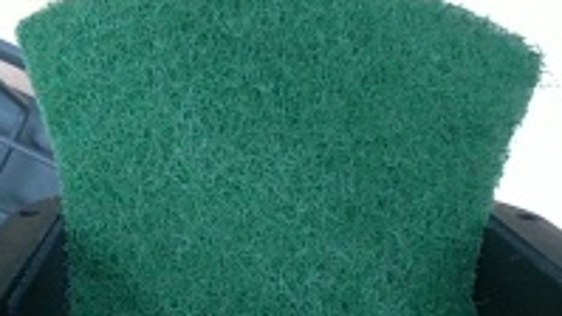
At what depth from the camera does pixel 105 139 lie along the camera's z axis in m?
0.080

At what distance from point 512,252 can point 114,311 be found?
0.054 m

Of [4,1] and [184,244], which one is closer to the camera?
[184,244]

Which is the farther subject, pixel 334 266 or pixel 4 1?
pixel 4 1

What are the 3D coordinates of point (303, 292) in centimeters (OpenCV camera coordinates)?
(0.3, 1.7, 7.9)

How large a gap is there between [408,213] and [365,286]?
0.011 meters

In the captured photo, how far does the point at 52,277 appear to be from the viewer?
7.7 centimetres

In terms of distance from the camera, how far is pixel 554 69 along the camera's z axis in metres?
0.239

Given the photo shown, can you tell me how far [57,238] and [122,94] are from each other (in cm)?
2.2

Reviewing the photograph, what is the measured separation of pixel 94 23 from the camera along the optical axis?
8.0 cm

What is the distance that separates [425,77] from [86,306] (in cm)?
5.5

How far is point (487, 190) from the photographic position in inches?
3.48

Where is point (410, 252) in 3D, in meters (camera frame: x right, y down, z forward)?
(0.017, 0.013, 0.083)

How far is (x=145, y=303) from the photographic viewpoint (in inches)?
3.11

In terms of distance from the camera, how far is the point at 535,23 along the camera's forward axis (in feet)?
0.793

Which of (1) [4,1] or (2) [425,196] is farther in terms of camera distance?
(1) [4,1]

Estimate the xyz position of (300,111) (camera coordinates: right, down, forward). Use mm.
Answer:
(2, -6, 80)

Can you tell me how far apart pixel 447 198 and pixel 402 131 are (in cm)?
1.1

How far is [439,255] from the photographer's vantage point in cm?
8.5

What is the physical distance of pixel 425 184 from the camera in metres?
0.083
